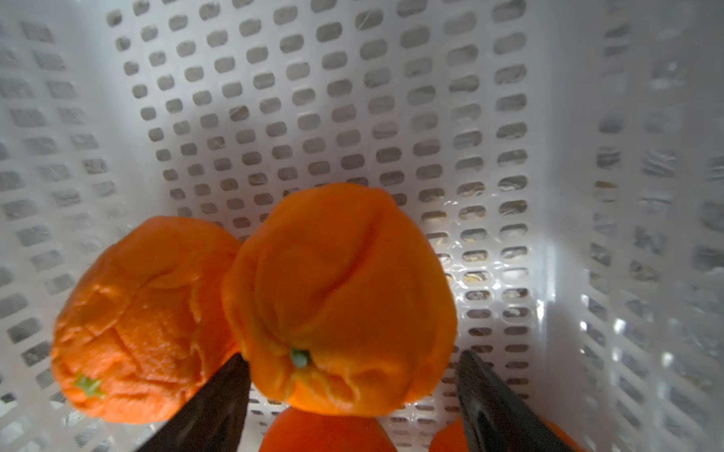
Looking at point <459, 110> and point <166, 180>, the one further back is point <166, 180>.
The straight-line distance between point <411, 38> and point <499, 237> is 84 mm.
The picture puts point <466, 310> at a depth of 133 mm.
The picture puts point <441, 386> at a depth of 149 mm.
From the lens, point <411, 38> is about 98 mm away.
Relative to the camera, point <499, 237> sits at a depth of 118 mm.
